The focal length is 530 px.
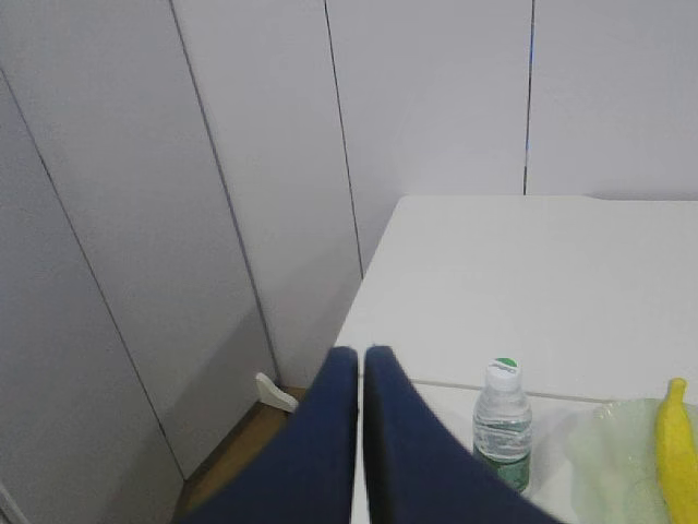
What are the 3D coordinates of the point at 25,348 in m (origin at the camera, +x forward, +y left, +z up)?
(0.967, 0.580, -0.187)

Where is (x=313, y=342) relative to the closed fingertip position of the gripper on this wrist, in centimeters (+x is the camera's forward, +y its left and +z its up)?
(149.1, 11.2, -26.3)

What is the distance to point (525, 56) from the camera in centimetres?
101.9

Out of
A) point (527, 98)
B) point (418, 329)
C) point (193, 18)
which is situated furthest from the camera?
point (193, 18)

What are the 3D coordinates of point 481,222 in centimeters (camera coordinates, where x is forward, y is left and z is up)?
(110.4, -27.1, 4.5)

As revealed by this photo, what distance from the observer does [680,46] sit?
3.098 feet

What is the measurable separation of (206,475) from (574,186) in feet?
3.973

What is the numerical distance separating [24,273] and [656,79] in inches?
46.58

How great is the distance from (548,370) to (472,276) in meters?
0.245

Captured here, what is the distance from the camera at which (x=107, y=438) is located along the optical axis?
1159 mm

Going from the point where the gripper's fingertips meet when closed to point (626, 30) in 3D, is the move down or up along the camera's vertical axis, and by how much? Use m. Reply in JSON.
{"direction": "up", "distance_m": 0.408}

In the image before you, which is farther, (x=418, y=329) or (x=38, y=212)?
(x=38, y=212)

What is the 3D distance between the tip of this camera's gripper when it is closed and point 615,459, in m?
0.585

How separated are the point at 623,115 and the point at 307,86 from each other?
64.0 cm

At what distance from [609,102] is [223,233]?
944 millimetres

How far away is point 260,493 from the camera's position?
66mm

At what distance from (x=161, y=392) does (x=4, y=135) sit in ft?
2.238

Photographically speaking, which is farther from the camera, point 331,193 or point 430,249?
point 331,193

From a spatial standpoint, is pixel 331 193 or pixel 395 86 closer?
pixel 395 86

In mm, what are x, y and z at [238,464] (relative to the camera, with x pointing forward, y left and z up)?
(1511, 313, -617)

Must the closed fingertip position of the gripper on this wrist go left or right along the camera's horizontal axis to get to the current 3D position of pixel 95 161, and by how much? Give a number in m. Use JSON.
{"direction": "left", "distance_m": 0.501}

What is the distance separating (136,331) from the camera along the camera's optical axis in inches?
47.59

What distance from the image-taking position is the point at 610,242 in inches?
38.63

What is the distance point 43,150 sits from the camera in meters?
0.965

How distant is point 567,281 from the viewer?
2.953 ft

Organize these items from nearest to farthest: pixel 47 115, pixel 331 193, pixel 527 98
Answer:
1. pixel 47 115
2. pixel 527 98
3. pixel 331 193

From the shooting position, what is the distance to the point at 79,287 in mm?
1060
